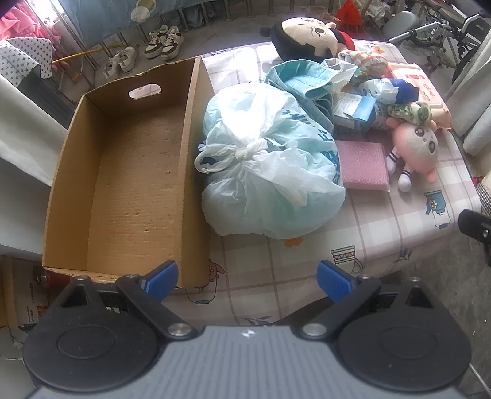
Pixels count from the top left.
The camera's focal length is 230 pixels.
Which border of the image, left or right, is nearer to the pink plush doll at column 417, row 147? right
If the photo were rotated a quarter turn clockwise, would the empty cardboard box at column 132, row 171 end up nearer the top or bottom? top
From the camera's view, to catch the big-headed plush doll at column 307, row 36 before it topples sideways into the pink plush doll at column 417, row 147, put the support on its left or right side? right
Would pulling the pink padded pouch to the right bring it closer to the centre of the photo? no
